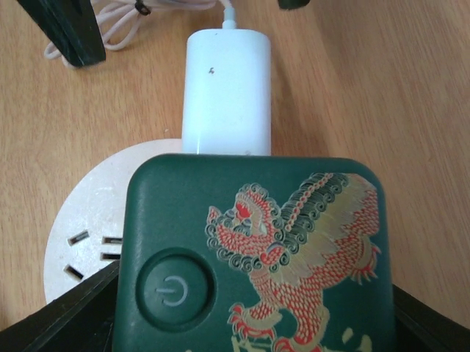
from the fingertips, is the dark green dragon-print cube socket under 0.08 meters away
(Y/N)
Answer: Y
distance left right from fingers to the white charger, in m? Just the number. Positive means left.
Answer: +0.002
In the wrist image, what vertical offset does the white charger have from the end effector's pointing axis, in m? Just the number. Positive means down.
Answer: -0.058
